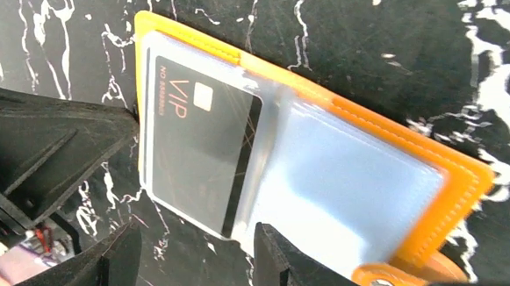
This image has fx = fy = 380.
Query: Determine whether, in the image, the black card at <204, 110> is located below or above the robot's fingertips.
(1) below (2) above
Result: 2
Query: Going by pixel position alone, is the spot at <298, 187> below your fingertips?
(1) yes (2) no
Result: 2
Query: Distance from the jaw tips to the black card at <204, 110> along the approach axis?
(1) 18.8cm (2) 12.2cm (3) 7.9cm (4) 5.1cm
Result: 4
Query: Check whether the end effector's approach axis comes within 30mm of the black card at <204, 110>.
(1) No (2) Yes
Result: 2
